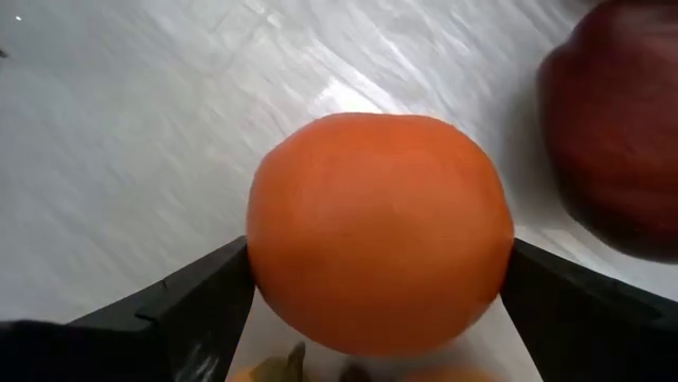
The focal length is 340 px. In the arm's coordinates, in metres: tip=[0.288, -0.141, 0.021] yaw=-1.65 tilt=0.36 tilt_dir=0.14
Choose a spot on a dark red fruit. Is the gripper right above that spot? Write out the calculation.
Dark red fruit: at (613, 126)
Where the gripper would land: (374, 252)
Gap right in the picture ≈ 0.066 m
Gap up in the picture ≈ 0.037 m
Picture right, in the arm's axes = (cos(yaw), sin(yaw)) = (cos(-1.65), sin(-1.65)) = (-0.079, -0.997)
Picture up, in the arm's axes = (-sin(yaw), cos(yaw)) = (0.997, -0.079)
Move = gap right × picture right + gap up × picture up = 0.066 × (-0.079, -0.997) + 0.037 × (0.997, -0.079) = (0.032, -0.069) m
Goal = tip + move = (0.288, -0.141) + (0.032, -0.069) = (0.320, -0.210) m
Length of the move = √(0.032² + (-0.069)²) = 0.076 m
Lined up (within 0.02 m)? 0.076 ≥ 0.02, so no
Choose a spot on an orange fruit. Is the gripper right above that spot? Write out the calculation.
Orange fruit: at (378, 229)
Where the gripper would land: (374, 252)
Gap right in the picture ≈ 0.000 m
Gap up in the picture ≈ 0.010 m
Picture right, in the arm's axes = (cos(yaw), sin(yaw)) = (cos(-1.65), sin(-1.65)) = (-0.079, -0.997)
Picture up, in the arm's axes = (-sin(yaw), cos(yaw)) = (0.997, -0.079)
Move = gap right × picture right + gap up × picture up = 0.000 × (-0.079, -0.997) + 0.010 × (0.997, -0.079) = (0.010, -0.001) m
Goal = tip + move = (0.288, -0.141) + (0.010, -0.001) = (0.298, -0.142) m
Length of the move = √(0.010² + (-0.001)²) = 0.010 m
Lined up (within 0.02 m)? 0.010 < 0.02, so yes
